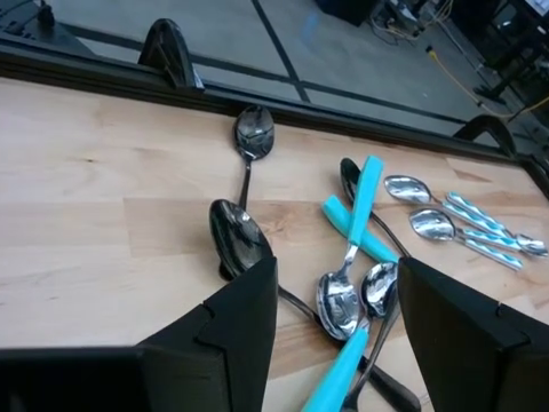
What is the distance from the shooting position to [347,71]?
2.68 metres

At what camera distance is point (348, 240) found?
0.30 meters

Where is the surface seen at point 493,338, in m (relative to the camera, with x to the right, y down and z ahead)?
(0.037, 0.022, 0.058)

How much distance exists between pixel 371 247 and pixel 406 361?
0.313 ft

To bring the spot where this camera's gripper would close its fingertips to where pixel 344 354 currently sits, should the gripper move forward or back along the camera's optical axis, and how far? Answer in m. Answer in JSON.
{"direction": "forward", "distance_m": 0.126}

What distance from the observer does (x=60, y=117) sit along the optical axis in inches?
10.15

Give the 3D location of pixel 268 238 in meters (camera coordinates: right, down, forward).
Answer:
(-0.004, 0.025, 0.282)

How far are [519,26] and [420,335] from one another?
5608 millimetres

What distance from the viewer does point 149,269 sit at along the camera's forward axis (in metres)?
0.23

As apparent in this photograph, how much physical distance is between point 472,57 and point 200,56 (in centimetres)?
438.5

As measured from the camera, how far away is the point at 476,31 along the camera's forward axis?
15.436 feet

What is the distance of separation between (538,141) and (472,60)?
1472 mm

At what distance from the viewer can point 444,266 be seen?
372mm

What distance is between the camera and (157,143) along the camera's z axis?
0.28 meters

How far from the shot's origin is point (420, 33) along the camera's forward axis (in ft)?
14.09

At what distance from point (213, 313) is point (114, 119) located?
245 millimetres

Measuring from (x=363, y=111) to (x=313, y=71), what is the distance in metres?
0.41

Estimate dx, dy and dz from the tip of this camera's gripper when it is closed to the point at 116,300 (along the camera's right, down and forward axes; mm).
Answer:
(-104, 31, 99)

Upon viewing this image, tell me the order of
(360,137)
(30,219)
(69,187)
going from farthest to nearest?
(360,137), (69,187), (30,219)

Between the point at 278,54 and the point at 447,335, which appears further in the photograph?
the point at 278,54

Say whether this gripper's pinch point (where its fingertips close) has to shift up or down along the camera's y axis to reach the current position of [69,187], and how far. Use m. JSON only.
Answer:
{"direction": "up", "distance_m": 0.031}

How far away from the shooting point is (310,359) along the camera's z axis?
0.24 m

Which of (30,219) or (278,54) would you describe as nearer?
(30,219)

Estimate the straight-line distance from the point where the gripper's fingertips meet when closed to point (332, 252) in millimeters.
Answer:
201

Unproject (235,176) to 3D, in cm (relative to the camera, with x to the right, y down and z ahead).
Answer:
(-3.1, -2.3, 30.2)

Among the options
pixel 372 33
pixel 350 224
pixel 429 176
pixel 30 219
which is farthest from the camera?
pixel 372 33

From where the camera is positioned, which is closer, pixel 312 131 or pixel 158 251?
pixel 158 251
